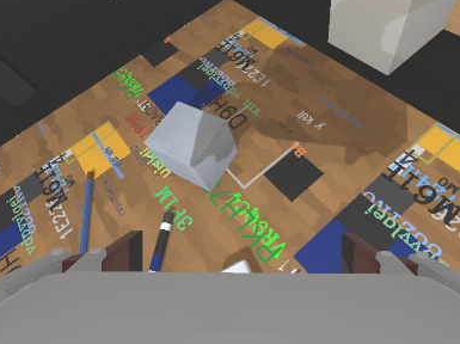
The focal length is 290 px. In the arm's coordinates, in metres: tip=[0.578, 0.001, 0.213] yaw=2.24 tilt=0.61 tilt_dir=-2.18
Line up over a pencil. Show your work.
Pencil: at (86, 213)
Spot straight below the gripper: (269, 282)
Error right in the picture ≈ -0.205 m
Error up in the picture ≈ 0.076 m
Picture right, in the arm's axes = (cos(yaw), sin(yaw)) = (cos(2.24), sin(2.24)) = (-0.620, 0.784)
Picture up, in the arm's axes = (-sin(yaw), cos(yaw)) = (-0.784, -0.620)
Move = error right × picture right + error up × picture up = -0.205 × (-0.620, 0.784) + 0.076 × (-0.784, -0.620) = (0.068, -0.208) m
Target = tip + move = (0.578, 0.001) + (0.068, -0.208) = (0.646, -0.207) m
Length of the move = √(0.068² + (-0.208)²) = 0.219 m
Lined up to begin with (within 0.02 m)? 0.219 ≥ 0.02, so no
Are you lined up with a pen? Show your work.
Pen: at (161, 243)
Spot straight below the gripper: (269, 282)
Error right in the picture ≈ -0.106 m
Error up in the picture ≈ 0.038 m
Picture right, in the arm's axes = (cos(yaw), sin(yaw)) = (cos(2.24), sin(2.24)) = (-0.620, 0.784)
Picture up, in the arm's axes = (-sin(yaw), cos(yaw)) = (-0.784, -0.620)
Move = error right × picture right + error up × picture up = -0.106 × (-0.620, 0.784) + 0.038 × (-0.784, -0.620) = (0.036, -0.107) m
Target = tip + move = (0.578, 0.001) + (0.036, -0.107) = (0.614, -0.106) m
Length of the move = √(0.036² + (-0.107)²) = 0.113 m
Lined up (within 0.02 m)? 0.113 ≥ 0.02, so no
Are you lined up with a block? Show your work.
Block: at (194, 145)
Spot straight below the gripper: (269, 282)
Error right in the picture ≈ -0.062 m
Error up in the picture ≈ 0.118 m
Picture right, in the arm's axes = (cos(yaw), sin(yaw)) = (cos(2.24), sin(2.24)) = (-0.620, 0.784)
Picture up, in the arm's axes = (-sin(yaw), cos(yaw)) = (-0.784, -0.620)
Move = error right × picture right + error up × picture up = -0.062 × (-0.620, 0.784) + 0.118 × (-0.784, -0.620) = (-0.054, -0.122) m
Target = tip + move = (0.578, 0.001) + (-0.054, -0.122) = (0.524, -0.121) m
Length of the move = √((-0.054)² + (-0.122)²) = 0.133 m
Lined up (within 0.02 m)? 0.133 ≥ 0.02, so no
